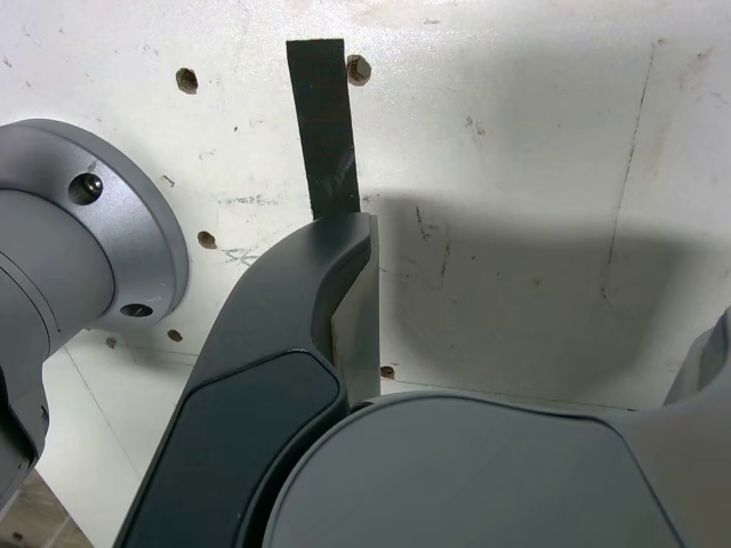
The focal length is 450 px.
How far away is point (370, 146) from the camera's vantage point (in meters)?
0.155

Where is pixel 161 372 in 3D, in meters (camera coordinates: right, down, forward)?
(-0.116, 0.057, 0.256)

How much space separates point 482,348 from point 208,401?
0.476 ft

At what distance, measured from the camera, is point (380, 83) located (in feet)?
0.469

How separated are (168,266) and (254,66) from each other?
0.094m

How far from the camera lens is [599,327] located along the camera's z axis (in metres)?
0.173

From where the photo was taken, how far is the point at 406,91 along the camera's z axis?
5.61 inches

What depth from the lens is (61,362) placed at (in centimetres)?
27.3

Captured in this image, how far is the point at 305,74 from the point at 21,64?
114mm

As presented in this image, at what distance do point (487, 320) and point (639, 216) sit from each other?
0.067 meters

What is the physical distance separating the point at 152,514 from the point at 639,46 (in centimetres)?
15.4

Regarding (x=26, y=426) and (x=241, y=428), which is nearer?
(x=241, y=428)

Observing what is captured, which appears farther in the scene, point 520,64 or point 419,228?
point 419,228

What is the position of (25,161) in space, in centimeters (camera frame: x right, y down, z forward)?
(-13.2, -4.4, 17.3)

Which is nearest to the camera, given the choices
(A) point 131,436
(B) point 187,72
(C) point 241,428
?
(C) point 241,428

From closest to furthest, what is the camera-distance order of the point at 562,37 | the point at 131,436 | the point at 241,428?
1. the point at 241,428
2. the point at 562,37
3. the point at 131,436

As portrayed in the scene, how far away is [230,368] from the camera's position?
0.243 feet

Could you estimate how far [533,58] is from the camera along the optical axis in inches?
5.09

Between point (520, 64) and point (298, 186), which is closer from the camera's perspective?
point (520, 64)

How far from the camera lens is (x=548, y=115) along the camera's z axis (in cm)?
13.7

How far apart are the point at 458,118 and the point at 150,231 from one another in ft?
0.429

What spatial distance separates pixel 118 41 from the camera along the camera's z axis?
0.154 m

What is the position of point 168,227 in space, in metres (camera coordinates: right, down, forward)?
(-0.082, -0.020, 0.189)
